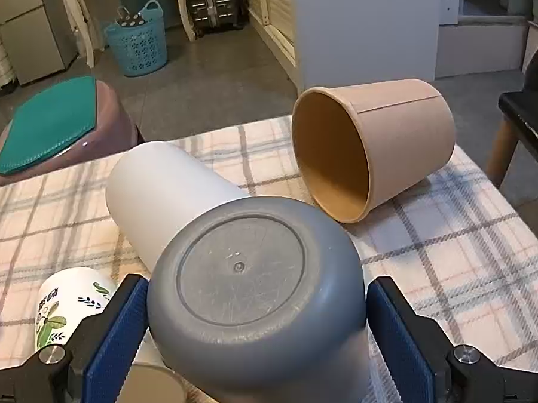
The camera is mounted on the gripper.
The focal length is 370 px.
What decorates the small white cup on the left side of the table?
It has green leaves and small sprigs printed on it.
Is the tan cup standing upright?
No, it's on its side.
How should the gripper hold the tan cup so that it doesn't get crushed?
Close gently around its sides with light, even pressure, since its thin wall could buckle.
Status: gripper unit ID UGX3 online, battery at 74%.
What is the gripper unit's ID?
UGX3
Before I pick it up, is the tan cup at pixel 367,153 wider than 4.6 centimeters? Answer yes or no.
Yes
